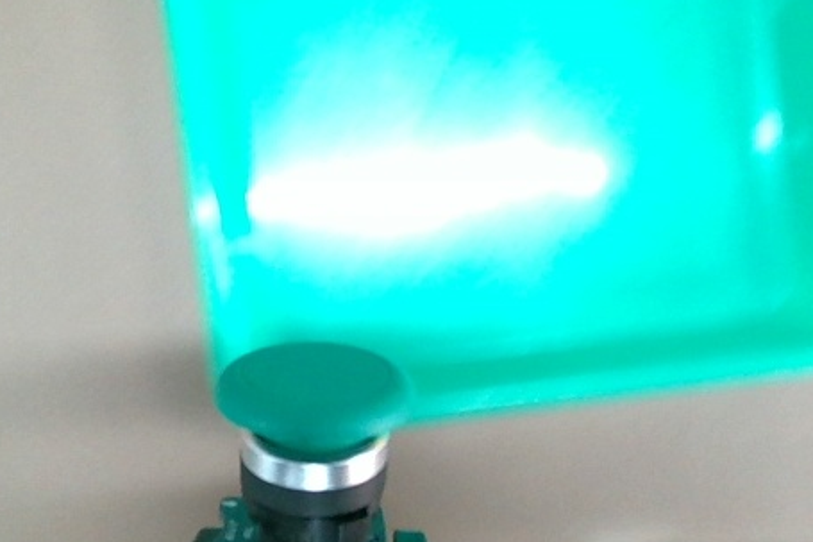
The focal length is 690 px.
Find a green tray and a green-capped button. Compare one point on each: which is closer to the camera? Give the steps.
Green tray: at (528, 143), depth ~ 27.9 cm
Green-capped button: at (317, 399), depth ~ 13.5 cm
Comparison: 13.5 < 27.9
Closer to the camera: green-capped button
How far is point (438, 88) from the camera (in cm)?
27.8
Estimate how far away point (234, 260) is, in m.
0.271
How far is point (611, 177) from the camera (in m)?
0.280
